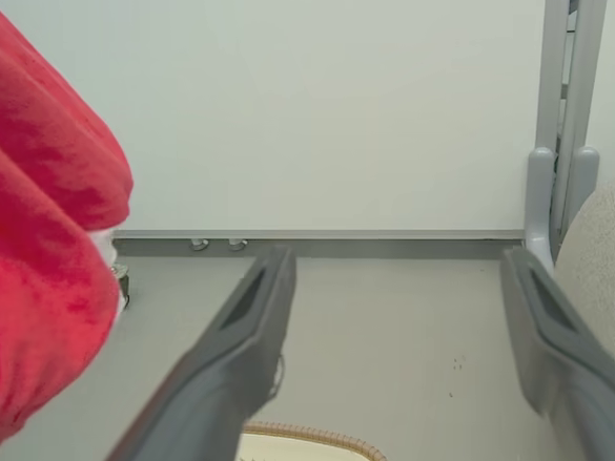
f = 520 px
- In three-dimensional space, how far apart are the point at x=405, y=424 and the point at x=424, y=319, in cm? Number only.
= 19.9
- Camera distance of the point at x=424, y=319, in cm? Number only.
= 83.4
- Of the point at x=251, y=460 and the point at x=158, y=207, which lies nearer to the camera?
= point at x=251, y=460
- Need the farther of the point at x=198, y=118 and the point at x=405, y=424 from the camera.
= point at x=198, y=118
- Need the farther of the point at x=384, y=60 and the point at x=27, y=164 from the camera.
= point at x=384, y=60
